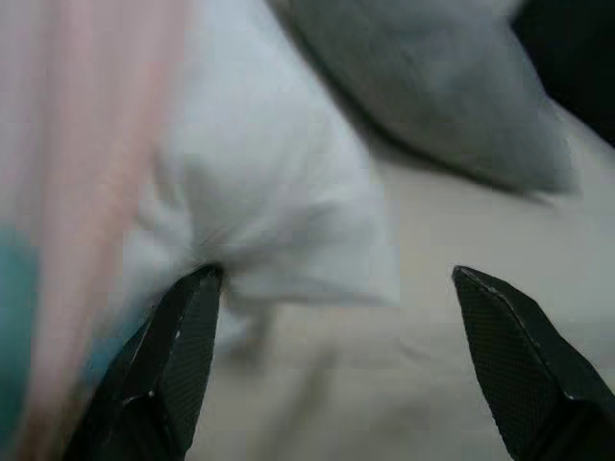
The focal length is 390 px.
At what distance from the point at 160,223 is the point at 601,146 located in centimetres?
102.6

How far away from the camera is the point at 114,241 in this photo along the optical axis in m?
0.082

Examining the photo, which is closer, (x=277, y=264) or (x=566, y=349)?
(x=566, y=349)

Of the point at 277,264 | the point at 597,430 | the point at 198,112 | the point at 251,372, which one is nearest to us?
the point at 597,430

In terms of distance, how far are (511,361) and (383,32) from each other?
281 mm

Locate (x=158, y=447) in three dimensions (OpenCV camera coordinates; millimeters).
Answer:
(-27, 39, 69)

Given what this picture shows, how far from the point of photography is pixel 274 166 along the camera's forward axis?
0.100 meters

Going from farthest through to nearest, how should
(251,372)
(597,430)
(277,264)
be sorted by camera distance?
(251,372)
(277,264)
(597,430)

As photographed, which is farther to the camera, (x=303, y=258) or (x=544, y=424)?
(x=303, y=258)

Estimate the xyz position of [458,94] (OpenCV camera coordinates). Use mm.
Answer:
(106, -93, 272)

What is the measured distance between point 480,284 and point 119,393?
0.271 feet

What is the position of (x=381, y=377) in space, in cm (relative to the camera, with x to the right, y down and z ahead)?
(4.4, 9.0, 23.1)

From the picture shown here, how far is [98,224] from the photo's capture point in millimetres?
81

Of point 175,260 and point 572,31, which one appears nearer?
point 175,260

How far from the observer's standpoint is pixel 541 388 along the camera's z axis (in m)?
0.071

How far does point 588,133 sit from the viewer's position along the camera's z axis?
862mm

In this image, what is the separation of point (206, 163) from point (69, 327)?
0.044 m

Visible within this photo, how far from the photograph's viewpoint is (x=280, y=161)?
101mm

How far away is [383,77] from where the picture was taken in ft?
0.962

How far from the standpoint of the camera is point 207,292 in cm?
8.8

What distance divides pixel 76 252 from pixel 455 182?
34.8 cm

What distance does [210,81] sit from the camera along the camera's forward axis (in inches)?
3.59

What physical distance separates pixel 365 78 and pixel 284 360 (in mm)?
228
